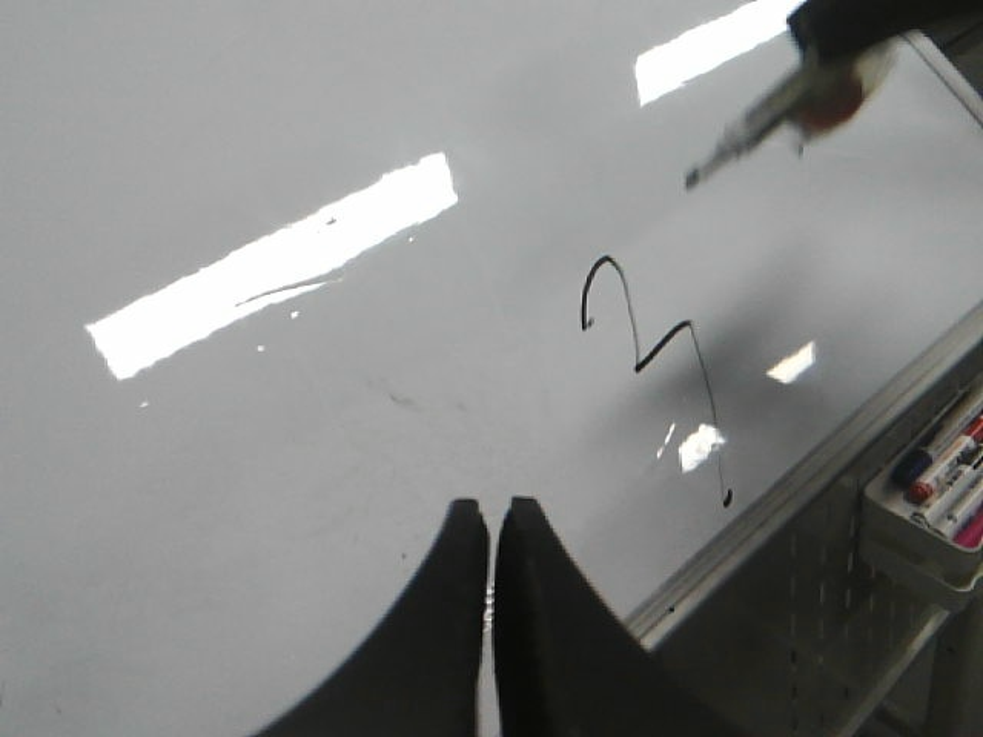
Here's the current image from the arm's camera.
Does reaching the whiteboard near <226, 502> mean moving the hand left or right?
left

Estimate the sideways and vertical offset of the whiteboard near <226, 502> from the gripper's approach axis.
left: 11.0 cm, down: 10.8 cm

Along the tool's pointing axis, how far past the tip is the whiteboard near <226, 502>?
18.3 cm

